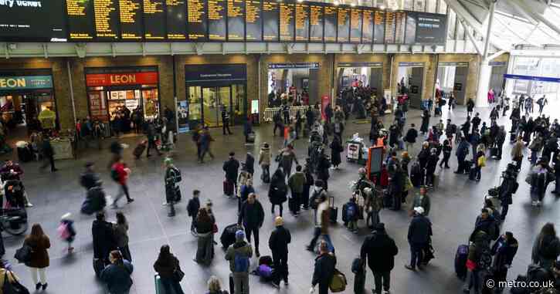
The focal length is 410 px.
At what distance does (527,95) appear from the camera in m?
37.1

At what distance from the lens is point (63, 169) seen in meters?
14.8

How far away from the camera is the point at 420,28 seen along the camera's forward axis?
27.0m

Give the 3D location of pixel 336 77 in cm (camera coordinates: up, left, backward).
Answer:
(456, -370, -2655)

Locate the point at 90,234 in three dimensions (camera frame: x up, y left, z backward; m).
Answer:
(-2.09, 4.49, -9.62)

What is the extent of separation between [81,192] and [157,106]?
9.10 m

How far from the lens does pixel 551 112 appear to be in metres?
30.6

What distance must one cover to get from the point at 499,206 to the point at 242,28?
13866 mm

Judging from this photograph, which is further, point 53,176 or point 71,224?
point 53,176

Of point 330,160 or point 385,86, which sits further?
point 385,86

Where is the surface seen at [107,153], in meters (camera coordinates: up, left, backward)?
(-0.26, 7.21, -16.95)

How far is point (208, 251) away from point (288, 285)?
5.89ft

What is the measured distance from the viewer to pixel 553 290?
586 cm

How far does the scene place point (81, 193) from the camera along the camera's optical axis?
12.3m

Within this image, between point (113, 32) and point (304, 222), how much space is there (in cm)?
1207

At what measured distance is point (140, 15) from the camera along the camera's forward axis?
17.4 m

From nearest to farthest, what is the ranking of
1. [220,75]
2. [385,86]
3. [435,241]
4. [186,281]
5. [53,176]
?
[186,281], [435,241], [53,176], [220,75], [385,86]

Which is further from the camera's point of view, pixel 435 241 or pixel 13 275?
pixel 435 241

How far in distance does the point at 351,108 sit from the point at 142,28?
15.2m

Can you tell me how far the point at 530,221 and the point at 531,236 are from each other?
3.49ft

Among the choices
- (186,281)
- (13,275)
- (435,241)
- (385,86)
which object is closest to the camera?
(13,275)

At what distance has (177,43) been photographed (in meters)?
18.9

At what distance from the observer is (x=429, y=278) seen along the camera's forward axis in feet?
26.1
